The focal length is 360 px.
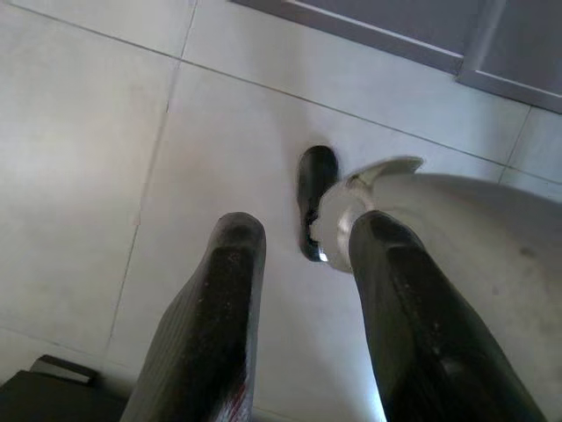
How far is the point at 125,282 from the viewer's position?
2.080ft

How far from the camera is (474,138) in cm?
59.7

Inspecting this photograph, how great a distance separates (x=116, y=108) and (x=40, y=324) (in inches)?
16.39

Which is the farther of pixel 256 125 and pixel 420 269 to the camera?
pixel 256 125

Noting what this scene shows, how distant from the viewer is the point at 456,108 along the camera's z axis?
588 millimetres

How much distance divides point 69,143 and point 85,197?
0.09 metres

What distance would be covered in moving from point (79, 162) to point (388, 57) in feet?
1.78

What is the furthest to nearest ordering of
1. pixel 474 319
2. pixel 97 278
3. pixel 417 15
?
1. pixel 97 278
2. pixel 417 15
3. pixel 474 319

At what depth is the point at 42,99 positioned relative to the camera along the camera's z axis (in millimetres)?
585

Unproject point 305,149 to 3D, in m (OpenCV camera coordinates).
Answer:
(0.036, -0.101, 0.598)

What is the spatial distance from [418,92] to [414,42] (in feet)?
0.26

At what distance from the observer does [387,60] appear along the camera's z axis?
0.58 metres

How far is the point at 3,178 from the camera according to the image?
606 millimetres

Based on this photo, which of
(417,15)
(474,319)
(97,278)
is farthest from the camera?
(97,278)

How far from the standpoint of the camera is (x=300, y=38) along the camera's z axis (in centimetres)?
57.1

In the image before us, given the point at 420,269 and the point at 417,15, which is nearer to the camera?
the point at 420,269

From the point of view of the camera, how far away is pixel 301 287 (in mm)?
631

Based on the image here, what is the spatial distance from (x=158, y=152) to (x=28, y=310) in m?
0.38

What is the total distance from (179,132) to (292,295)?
13.49 inches

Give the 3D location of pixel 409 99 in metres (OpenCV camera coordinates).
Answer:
(0.208, -0.181, 0.586)

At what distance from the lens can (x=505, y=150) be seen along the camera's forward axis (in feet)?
1.97

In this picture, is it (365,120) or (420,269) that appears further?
(365,120)

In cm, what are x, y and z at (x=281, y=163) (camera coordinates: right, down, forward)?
(-0.3, -7.7, 60.1)
